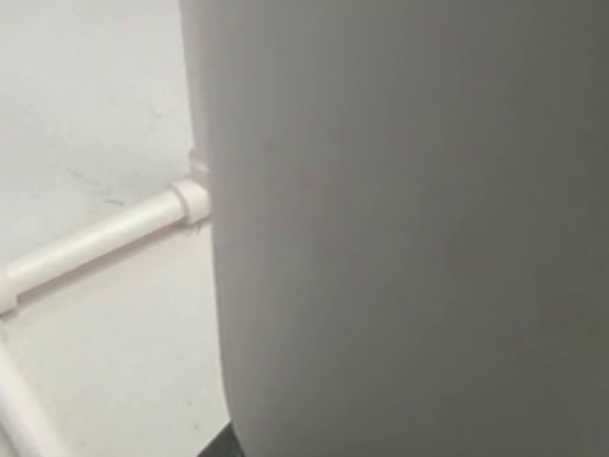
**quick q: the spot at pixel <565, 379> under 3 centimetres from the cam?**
No

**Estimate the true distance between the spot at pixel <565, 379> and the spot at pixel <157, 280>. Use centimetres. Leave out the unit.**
50.9

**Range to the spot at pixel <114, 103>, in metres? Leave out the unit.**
0.660

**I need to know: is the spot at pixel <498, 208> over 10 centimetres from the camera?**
No

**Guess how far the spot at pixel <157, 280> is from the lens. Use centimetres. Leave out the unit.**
55.7

